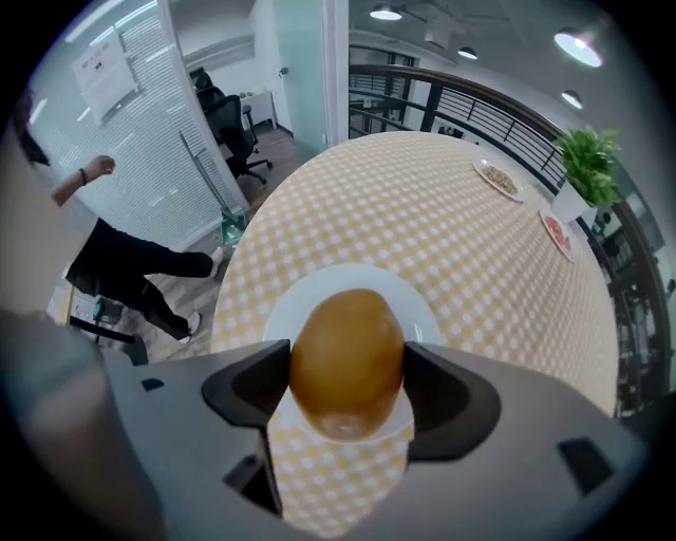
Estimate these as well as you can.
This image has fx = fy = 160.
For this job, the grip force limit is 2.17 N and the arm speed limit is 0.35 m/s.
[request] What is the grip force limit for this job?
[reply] The grip force limit is 2.17 N.
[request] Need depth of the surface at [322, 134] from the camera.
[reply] about 119.9 centimeters
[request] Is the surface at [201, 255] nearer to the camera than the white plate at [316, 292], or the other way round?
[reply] the white plate at [316, 292]
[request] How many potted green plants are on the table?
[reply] There is one potted green plant on the table.
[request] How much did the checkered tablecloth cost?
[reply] Can't tell from the photo.
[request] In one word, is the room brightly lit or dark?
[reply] Bright
